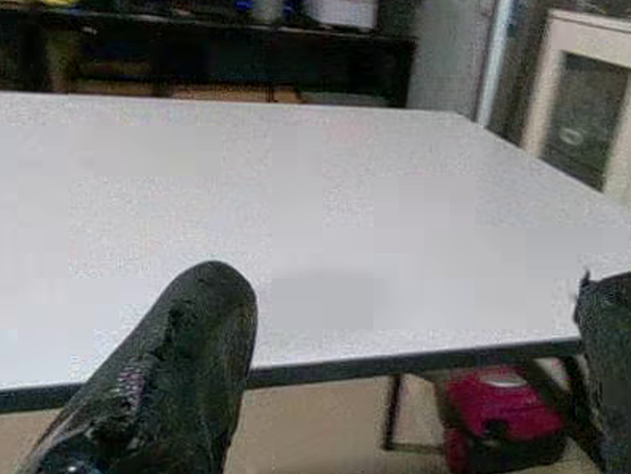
Query: Does the gap between the lens and the point at (256, 124) exceed 1.6 m?
Result: no
Query: Say the depth of the point at (603, 357). Reply in plain English.
Result: It's roughly 0.091 m from the lens.
Query: please estimate depth for the point at (143, 401)
Reply in plain English.
Result: About 0.066 m.
Query: Tell me the distance from the viewpoint to the point at (153, 333). Reply in plain English.
Result: Roughly 0.076 m.
Query: So how far away from us is the point at (600, 349) in this picture? Reply in plain English.
Result: 0.092 m, roughly.
Query: depth of the point at (455, 345)
Reply in plain English.
Result: Somewhere near 0.404 m.
Query: Estimate the distance from the camera to the point at (394, 322). Reply in plain English.
Result: About 0.423 m.
